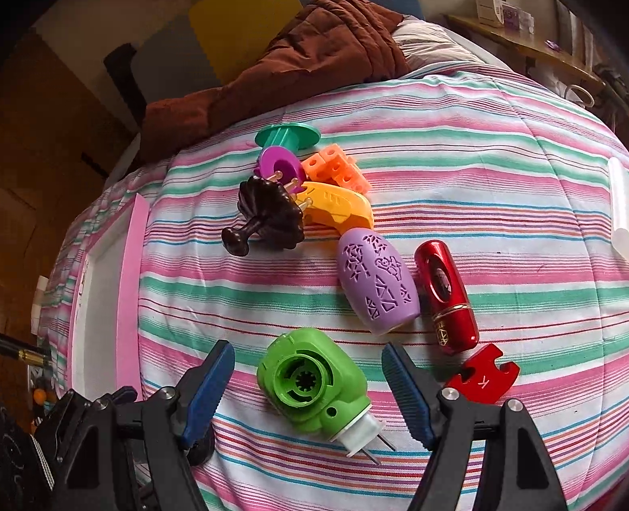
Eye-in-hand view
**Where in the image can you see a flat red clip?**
(482, 380)

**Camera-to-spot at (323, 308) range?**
About 16.6 centimeters from the camera.

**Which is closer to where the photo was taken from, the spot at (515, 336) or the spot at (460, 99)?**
the spot at (515, 336)

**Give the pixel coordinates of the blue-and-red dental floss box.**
No blue-and-red dental floss box in view, so I can't say.

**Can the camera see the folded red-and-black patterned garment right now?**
no

